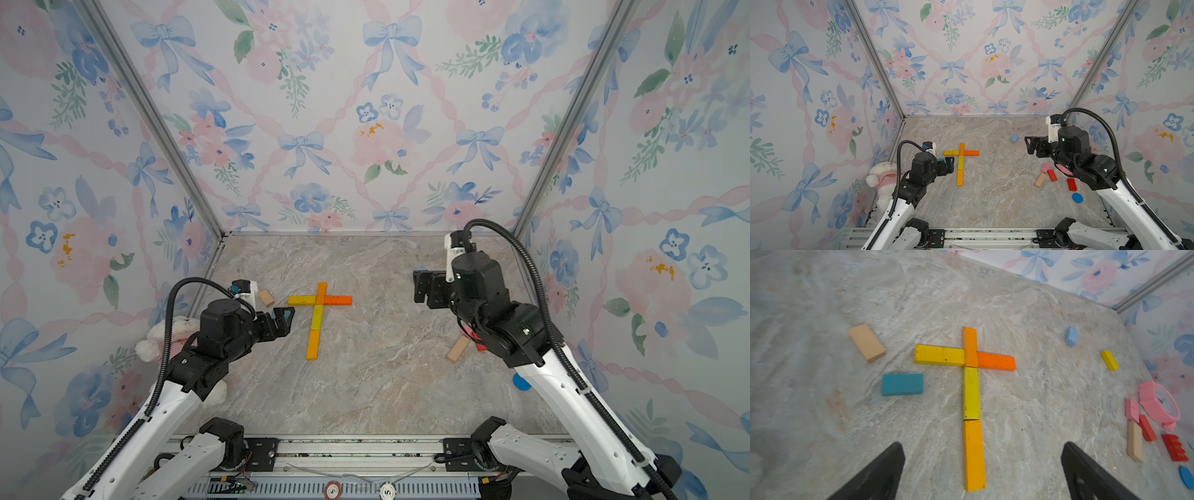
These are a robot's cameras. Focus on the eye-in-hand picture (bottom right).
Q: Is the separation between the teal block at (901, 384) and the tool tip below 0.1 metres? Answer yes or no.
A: no
